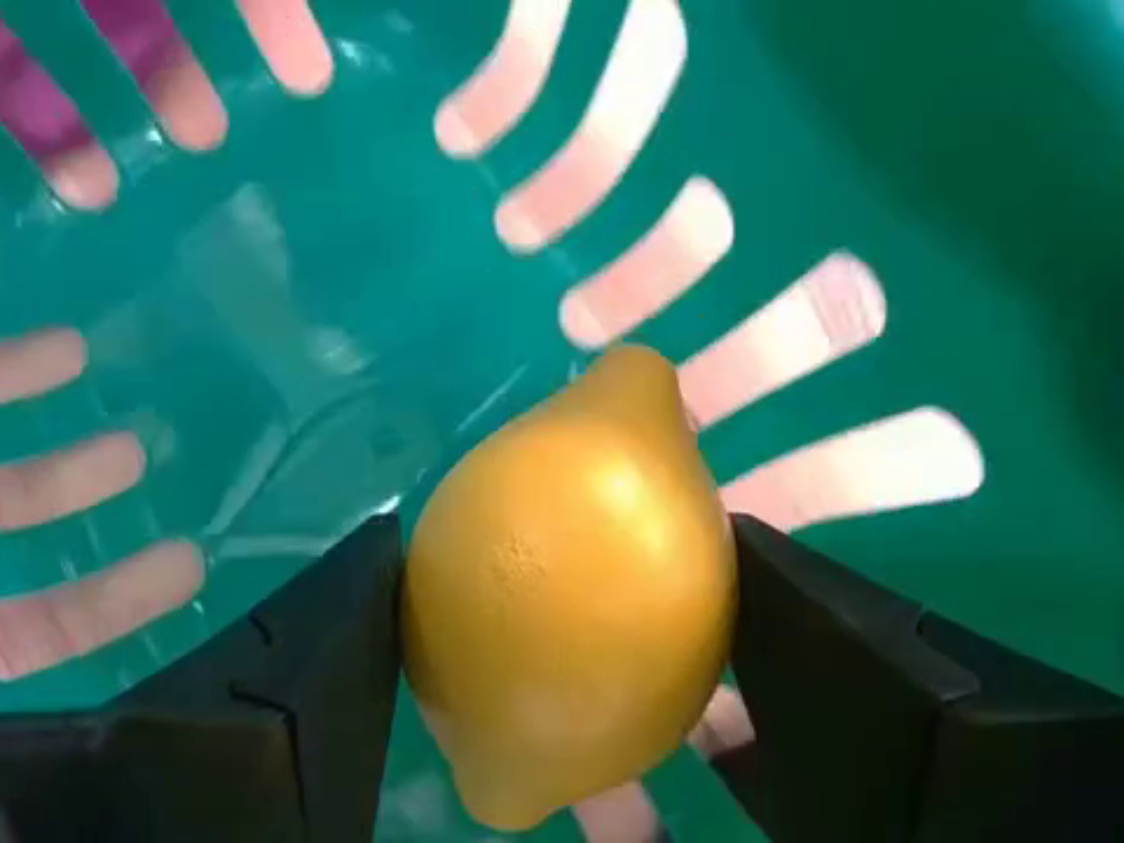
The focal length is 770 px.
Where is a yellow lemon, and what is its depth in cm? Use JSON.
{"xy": [570, 553], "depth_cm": 8.6}
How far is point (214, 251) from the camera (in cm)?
17.6
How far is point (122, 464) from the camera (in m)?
0.16
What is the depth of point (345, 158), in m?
0.18
